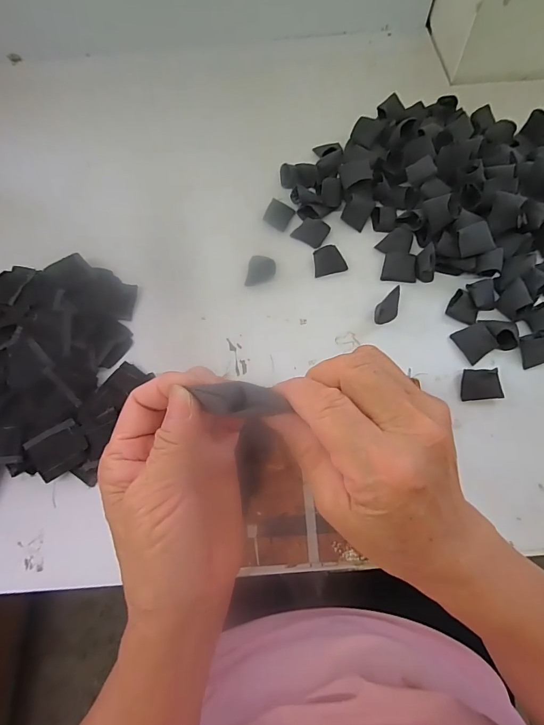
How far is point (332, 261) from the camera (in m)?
0.478
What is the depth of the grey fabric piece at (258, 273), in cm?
48.6
